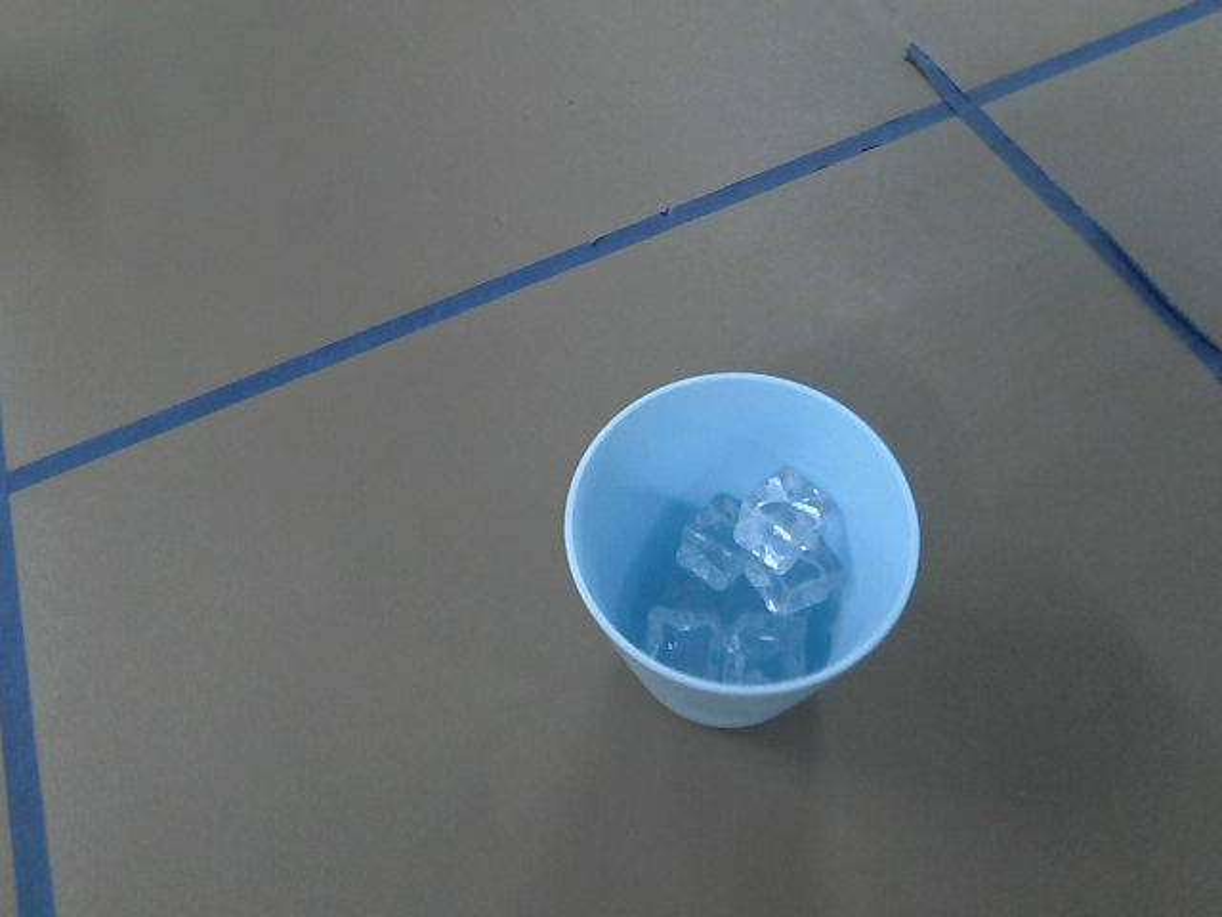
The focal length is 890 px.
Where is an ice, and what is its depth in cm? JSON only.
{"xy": [783, 514], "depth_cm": 23.2}
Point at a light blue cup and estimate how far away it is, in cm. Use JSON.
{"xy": [701, 438], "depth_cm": 22.5}
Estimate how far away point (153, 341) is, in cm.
34.1
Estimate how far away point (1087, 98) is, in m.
0.363
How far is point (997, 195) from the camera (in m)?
0.342
